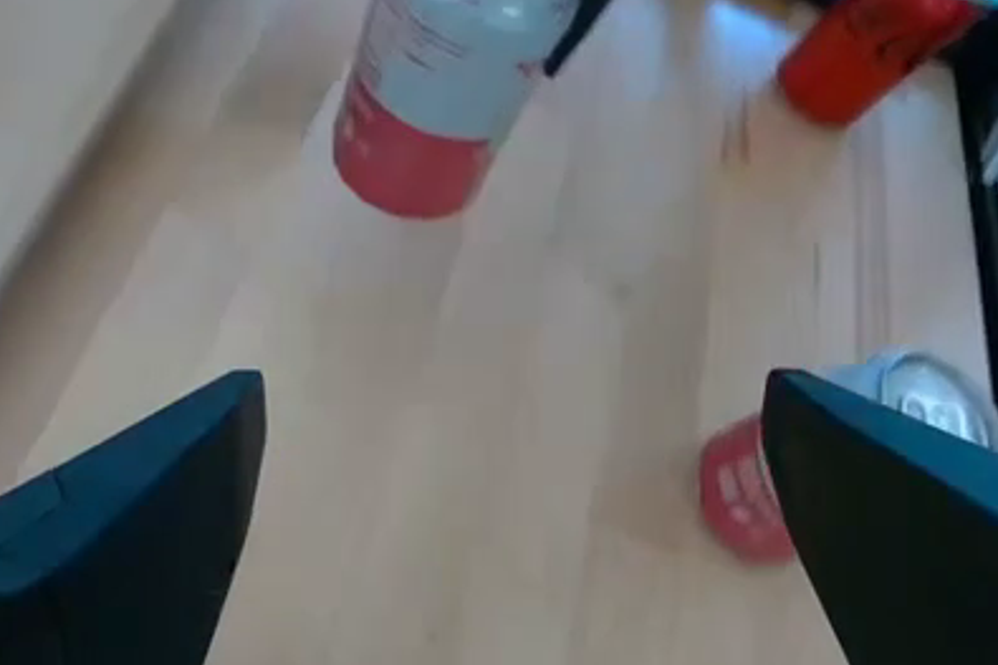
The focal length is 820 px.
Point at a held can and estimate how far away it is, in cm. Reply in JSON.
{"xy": [435, 39], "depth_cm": 26.8}
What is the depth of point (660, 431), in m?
0.40
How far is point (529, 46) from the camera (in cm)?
26.9
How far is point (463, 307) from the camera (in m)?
0.41
